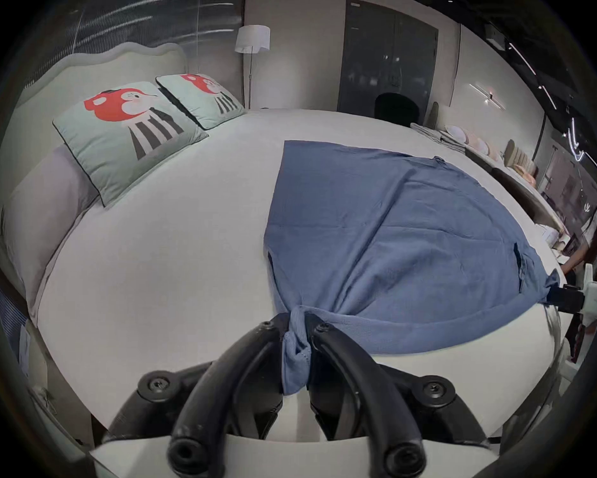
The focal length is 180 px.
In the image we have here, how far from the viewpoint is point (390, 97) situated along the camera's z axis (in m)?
1.359

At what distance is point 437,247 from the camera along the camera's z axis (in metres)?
0.183

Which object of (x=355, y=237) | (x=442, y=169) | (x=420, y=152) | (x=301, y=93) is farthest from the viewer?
(x=301, y=93)

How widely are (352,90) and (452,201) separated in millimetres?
2692

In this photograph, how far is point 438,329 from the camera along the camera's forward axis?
123 millimetres

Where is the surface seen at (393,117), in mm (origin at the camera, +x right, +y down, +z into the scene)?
(978, -1261, 1437)

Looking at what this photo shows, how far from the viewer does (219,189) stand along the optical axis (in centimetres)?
26.4

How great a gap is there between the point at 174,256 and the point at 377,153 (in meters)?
0.461

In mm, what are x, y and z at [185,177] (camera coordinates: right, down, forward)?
(-223, -122, 302)

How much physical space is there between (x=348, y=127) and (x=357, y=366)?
2.526 feet

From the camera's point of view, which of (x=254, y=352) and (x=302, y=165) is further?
(x=302, y=165)

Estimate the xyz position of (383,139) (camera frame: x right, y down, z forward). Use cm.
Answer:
(31.0, -36.3, 54.8)

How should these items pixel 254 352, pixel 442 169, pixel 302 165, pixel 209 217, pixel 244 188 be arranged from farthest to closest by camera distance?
pixel 442 169, pixel 302 165, pixel 244 188, pixel 209 217, pixel 254 352

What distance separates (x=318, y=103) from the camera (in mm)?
2126

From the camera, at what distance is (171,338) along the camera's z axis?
0.114 m

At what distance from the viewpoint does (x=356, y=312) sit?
14.0cm

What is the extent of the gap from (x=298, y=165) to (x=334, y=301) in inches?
10.09

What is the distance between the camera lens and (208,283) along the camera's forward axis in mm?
154

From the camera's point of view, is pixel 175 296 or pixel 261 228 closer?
pixel 175 296

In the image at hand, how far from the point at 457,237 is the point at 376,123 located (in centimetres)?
93.9

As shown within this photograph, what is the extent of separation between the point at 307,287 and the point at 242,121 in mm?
818

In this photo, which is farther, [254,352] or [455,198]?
[455,198]

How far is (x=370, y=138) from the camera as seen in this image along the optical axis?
52.2cm
